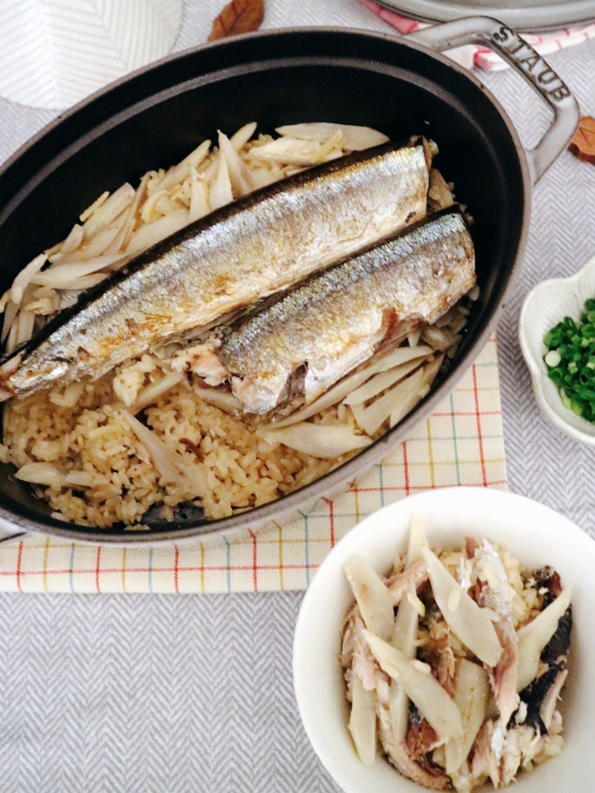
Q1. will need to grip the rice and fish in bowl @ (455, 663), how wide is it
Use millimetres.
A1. approximately 104 millimetres

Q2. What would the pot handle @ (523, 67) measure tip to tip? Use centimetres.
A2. approximately 7.3 centimetres

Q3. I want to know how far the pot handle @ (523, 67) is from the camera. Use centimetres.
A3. approximately 42.3 centimetres

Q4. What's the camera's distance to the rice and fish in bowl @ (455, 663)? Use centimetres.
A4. approximately 35.9 centimetres

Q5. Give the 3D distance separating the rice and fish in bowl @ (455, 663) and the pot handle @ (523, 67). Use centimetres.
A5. approximately 25.7 centimetres

